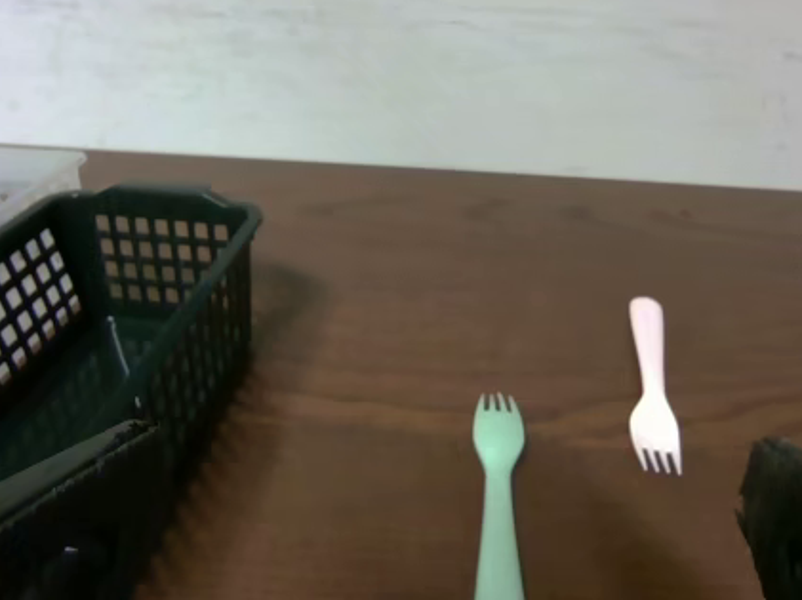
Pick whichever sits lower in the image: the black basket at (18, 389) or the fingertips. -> the fingertips
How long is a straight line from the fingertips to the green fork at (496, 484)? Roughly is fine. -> 21cm
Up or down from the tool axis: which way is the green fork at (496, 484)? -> down
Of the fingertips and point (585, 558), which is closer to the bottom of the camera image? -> point (585, 558)
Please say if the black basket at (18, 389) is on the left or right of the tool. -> left
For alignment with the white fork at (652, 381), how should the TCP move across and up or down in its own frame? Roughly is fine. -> 12cm right and 14cm down
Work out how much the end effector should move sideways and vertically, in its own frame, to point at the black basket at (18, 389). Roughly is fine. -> 23cm left and 13cm down
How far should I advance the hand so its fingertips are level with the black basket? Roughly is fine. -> 19cm
